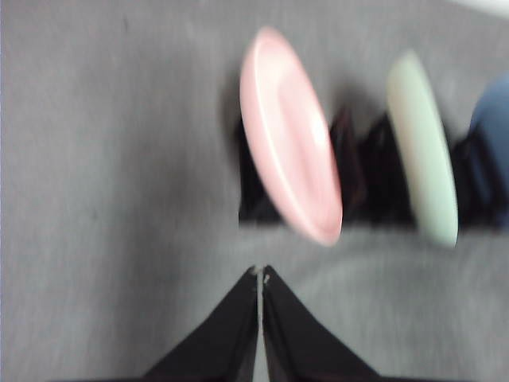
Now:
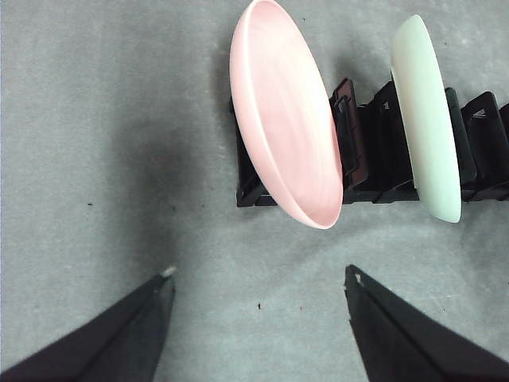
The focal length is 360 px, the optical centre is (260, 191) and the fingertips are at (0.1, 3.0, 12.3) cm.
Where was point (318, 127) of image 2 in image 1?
[319, 154]
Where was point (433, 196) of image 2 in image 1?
[431, 222]
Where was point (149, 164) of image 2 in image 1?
[156, 182]
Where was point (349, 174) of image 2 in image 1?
[349, 197]
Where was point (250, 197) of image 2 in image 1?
[251, 217]
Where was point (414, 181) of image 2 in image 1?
[412, 207]
